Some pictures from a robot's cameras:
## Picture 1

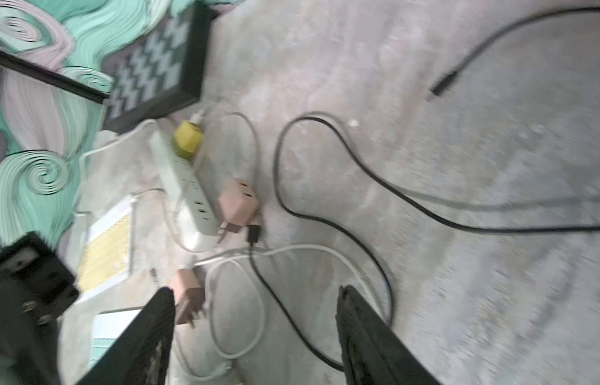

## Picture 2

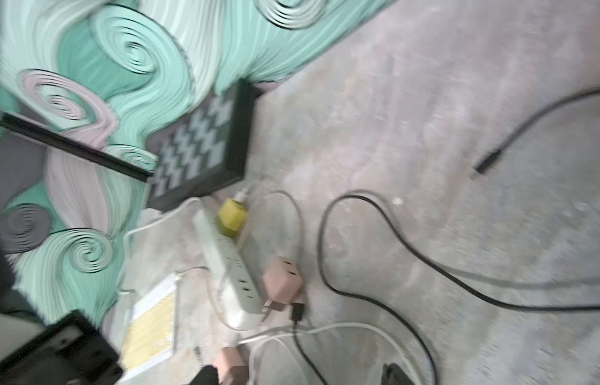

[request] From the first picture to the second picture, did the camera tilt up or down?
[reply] up
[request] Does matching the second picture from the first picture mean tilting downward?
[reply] no
